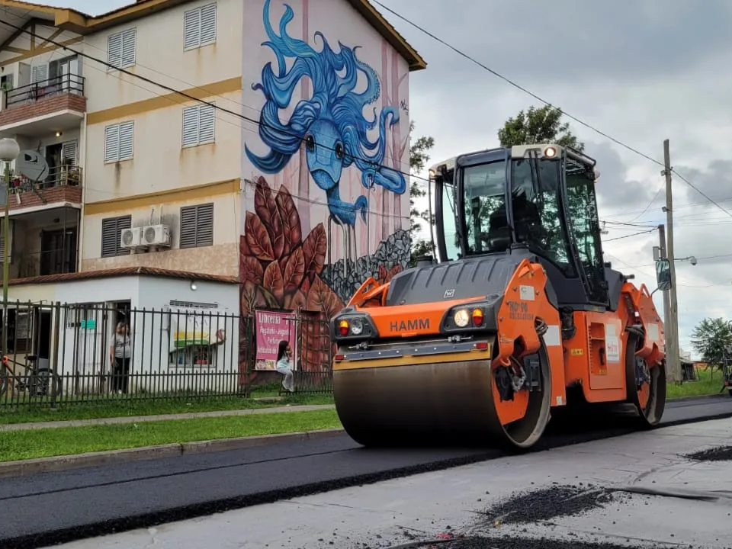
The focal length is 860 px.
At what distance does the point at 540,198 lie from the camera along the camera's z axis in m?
10.0

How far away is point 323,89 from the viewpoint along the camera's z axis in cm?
2806

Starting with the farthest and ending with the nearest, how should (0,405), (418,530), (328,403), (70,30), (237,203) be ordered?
(70,30) → (237,203) → (328,403) → (0,405) → (418,530)

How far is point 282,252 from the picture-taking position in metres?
26.0

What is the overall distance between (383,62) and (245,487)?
87.6 feet

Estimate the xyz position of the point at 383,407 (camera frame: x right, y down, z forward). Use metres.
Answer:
(0.18, 1.30, 8.47)

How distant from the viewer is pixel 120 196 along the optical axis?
90.1 ft

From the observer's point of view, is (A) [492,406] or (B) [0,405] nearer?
(A) [492,406]

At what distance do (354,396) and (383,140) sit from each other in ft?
75.8

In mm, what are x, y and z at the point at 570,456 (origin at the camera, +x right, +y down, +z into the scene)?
(2044, 1815, 8551)

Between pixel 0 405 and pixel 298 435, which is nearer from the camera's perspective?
pixel 298 435

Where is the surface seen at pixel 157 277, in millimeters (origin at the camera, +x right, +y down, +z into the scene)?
(-5087, 66, 21299)

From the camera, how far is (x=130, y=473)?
25.8 ft

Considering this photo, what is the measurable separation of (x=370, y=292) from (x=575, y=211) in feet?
9.07

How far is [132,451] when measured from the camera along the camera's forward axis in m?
9.27

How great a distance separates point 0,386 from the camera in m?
13.5

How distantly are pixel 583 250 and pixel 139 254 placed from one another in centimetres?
1897

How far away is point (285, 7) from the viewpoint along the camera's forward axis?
2690cm

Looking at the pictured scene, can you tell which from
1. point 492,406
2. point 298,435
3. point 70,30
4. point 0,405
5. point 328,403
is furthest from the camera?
point 70,30

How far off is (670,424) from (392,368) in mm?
5633

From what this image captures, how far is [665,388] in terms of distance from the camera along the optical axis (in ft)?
39.6

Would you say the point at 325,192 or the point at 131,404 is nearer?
the point at 131,404

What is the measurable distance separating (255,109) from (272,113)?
74cm
